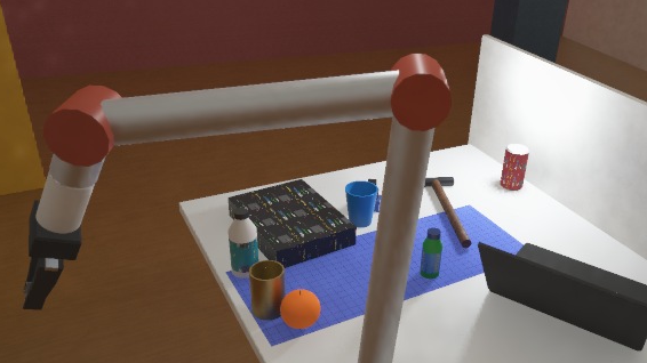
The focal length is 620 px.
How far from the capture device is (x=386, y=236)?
0.749 metres

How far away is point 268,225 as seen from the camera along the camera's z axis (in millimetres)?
1471

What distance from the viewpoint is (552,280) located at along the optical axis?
1113 mm

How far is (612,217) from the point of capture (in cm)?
151.0

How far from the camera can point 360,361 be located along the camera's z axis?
861 millimetres

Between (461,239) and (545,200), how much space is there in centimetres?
36.8

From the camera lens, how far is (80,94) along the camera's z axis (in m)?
0.692

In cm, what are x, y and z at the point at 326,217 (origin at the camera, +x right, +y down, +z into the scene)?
(0.9, 8.8, 150.3)

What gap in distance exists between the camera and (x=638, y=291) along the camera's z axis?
4.278ft

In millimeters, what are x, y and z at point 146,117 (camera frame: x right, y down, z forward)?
(-181, -66, 672)

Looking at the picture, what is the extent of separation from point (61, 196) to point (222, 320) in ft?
5.055

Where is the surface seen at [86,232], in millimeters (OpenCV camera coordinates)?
(-978, 216, 2693)

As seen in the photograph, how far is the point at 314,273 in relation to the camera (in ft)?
4.573

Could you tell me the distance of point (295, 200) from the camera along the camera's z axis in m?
1.576
